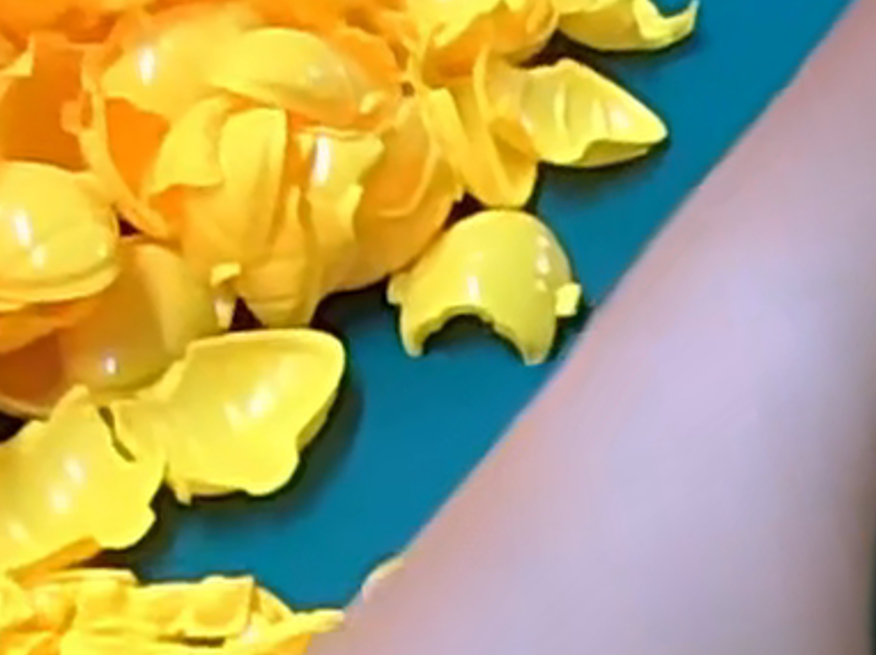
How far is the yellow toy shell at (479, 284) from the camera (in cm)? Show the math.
Edges: (386, 291), (582, 292)
Physical size ≈ 4.2 cm
Size in pixels = √((582 - 386)² + (292 - 291)²) = 196 px
Focal length ≈ 1750 px
Depth = focal length × physical size / size in pixels = 1750 × 4.2 / 196 = 37.5 cm
